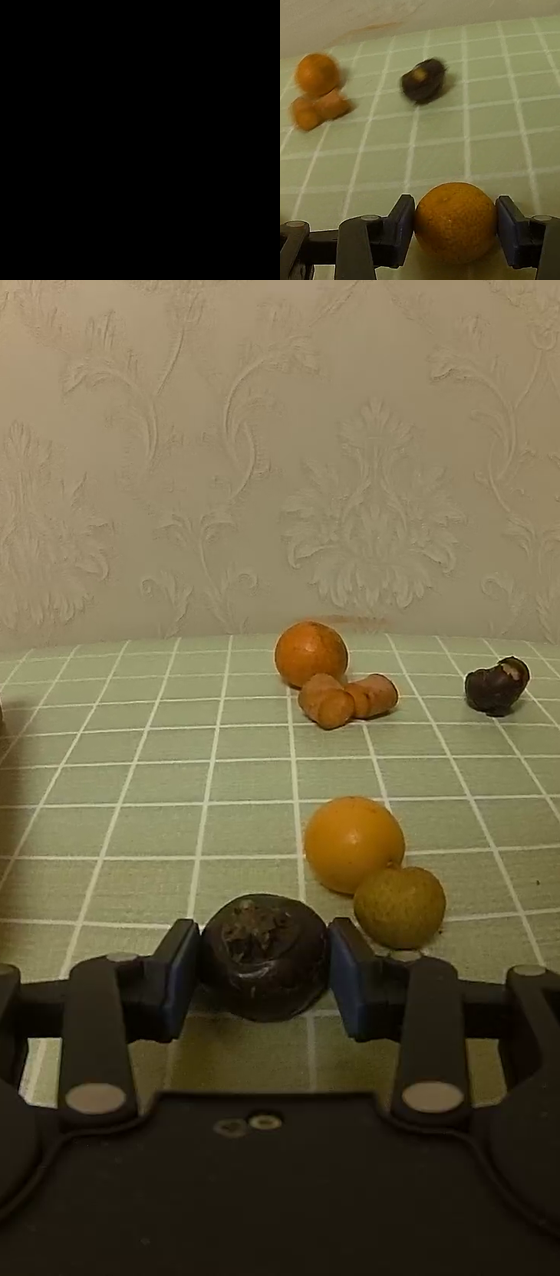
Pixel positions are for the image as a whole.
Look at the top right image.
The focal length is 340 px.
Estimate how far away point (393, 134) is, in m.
0.24
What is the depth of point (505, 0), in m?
0.36
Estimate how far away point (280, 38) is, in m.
0.39
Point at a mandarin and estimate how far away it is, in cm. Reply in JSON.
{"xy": [455, 221], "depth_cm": 12.2}
